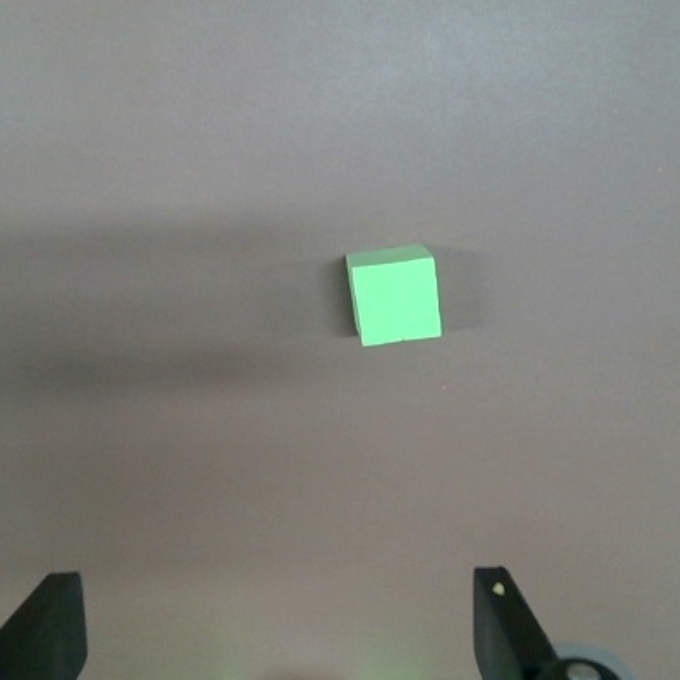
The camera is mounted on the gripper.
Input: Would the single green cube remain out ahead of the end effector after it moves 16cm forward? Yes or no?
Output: Yes
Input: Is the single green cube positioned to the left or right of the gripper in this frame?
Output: right
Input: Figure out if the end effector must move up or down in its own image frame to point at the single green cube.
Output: up
